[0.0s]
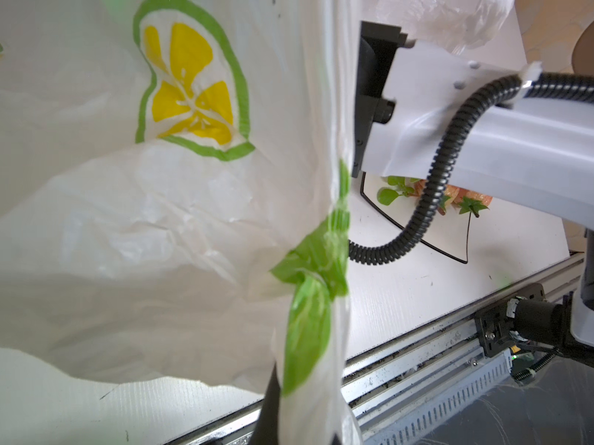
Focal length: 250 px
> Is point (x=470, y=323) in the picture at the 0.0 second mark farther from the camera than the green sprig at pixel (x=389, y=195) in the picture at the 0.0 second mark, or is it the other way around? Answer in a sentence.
Comparing point (x=470, y=323) in the picture at the 0.0 second mark with the green sprig at pixel (x=389, y=195) in the picture at the 0.0 second mark, the object at greater depth is point (x=470, y=323) in the picture at the 0.0 second mark.
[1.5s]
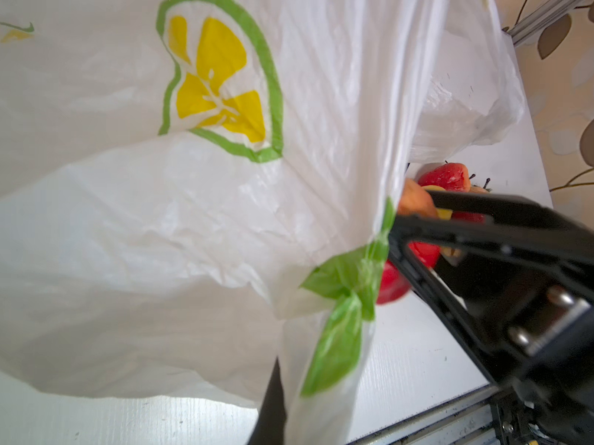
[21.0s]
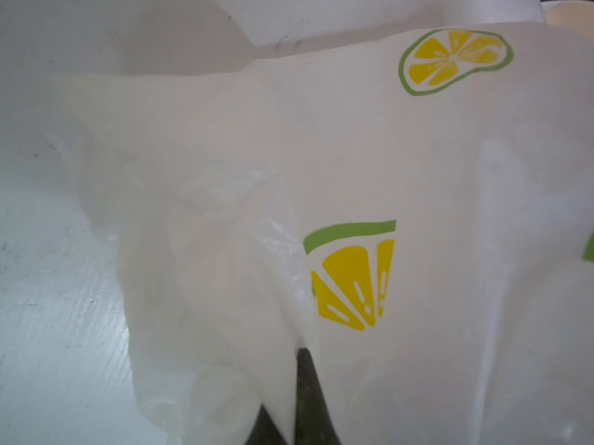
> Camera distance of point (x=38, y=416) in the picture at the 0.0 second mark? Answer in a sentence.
Seen from the camera, point (x=38, y=416) in the picture at the 0.0 second mark lies at a depth of 20.7 centimeters.
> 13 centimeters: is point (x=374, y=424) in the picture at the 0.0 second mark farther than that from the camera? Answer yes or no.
yes
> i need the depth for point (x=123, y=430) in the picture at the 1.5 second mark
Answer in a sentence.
Seen from the camera, point (x=123, y=430) in the picture at the 1.5 second mark lies at a depth of 20.2 centimeters.
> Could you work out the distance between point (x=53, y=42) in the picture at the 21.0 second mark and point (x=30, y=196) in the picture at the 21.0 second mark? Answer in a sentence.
Between point (x=53, y=42) in the picture at the 21.0 second mark and point (x=30, y=196) in the picture at the 21.0 second mark, the distance is 6.5 centimeters.
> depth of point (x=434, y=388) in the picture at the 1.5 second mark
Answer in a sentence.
From the lens, point (x=434, y=388) in the picture at the 1.5 second mark is about 33.8 centimeters away.
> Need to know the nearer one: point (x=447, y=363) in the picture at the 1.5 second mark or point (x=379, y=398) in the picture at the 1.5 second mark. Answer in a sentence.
In the comparison between point (x=447, y=363) in the picture at the 1.5 second mark and point (x=379, y=398) in the picture at the 1.5 second mark, the closer to the camera is point (x=379, y=398) in the picture at the 1.5 second mark.
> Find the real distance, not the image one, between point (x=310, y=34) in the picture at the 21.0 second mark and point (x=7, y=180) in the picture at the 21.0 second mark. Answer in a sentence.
Point (x=310, y=34) in the picture at the 21.0 second mark and point (x=7, y=180) in the picture at the 21.0 second mark sit about 18.0 centimeters from each other.
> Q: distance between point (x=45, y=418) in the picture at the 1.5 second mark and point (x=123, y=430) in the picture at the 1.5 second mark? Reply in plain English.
Straight-line distance, point (x=45, y=418) in the picture at the 1.5 second mark to point (x=123, y=430) in the picture at the 1.5 second mark: 5.5 centimeters.
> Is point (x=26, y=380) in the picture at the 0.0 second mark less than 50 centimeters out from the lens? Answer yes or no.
yes
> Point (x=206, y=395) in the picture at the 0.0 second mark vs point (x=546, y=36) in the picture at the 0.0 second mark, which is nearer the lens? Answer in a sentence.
Out of point (x=206, y=395) in the picture at the 0.0 second mark and point (x=546, y=36) in the picture at the 0.0 second mark, closest to the camera is point (x=206, y=395) in the picture at the 0.0 second mark.
